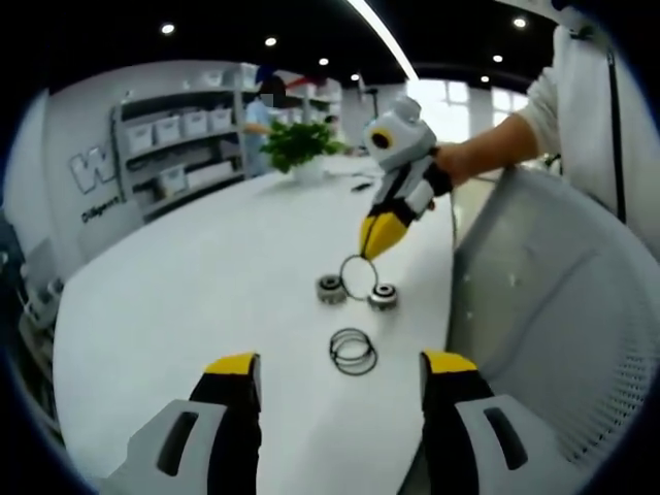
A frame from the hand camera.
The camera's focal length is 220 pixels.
Let me know the depth of the spot at (362, 96). Report lengths in millimetres. about 1794 mm
closer to camera: the spot at (222, 199) or the spot at (302, 256)? the spot at (302, 256)
Am I right that the spot at (251, 86) is closer to the camera than the spot at (437, 128), or not? yes
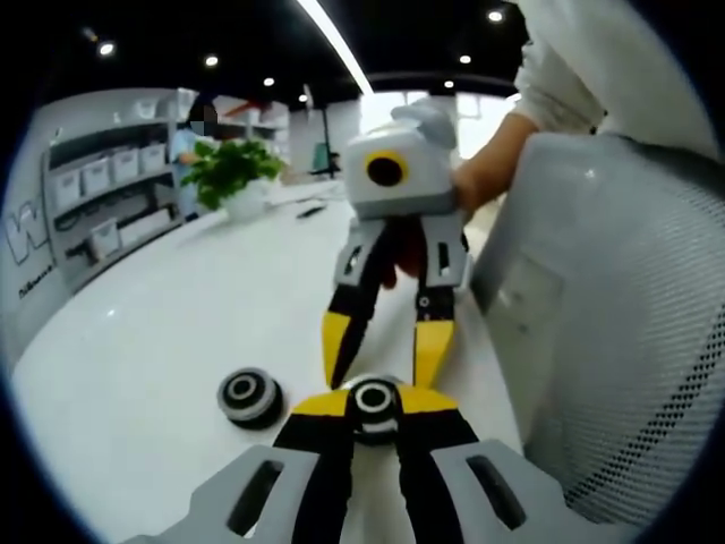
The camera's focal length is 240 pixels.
Let me know the depth of the spot at (299, 186). Report lengths in millimetres. about 1474 mm
closer to camera: the spot at (216, 381) or the metal wheel at (374, 394)? the metal wheel at (374, 394)
Am I right that the spot at (391, 444) is closer to the camera than the potted plant at (232, 170), or not? yes
